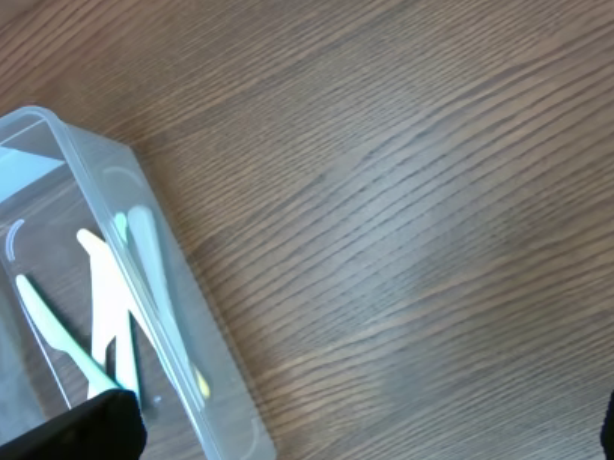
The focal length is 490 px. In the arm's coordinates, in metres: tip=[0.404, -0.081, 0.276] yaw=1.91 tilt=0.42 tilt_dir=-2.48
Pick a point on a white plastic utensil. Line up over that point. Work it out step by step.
White plastic utensil: at (47, 323)
Spot straight below the gripper: (419, 263)
Gap right in the picture: about -0.323 m
Gap up in the picture: about -0.059 m
Picture right, in the arm's axes = (cos(yaw), sin(yaw)) = (cos(1.91), sin(1.91)) = (-0.333, 0.943)
Picture up, in the arm's axes = (-sin(yaw), cos(yaw)) = (-0.943, -0.333)
Move = gap right * picture right + gap up * picture up = -0.323 * (-0.333, 0.943) + (-0.059) * (-0.943, -0.333) = (0.163, -0.285) m
Goal = tip + move = (0.404, -0.081) + (0.163, -0.285) = (0.567, -0.366) m
Length of the move = sqrt(0.163^2 + (-0.285)^2) = 0.328 m
Lined up before the move (within 0.02 m)? 0.328 >= 0.02, so no
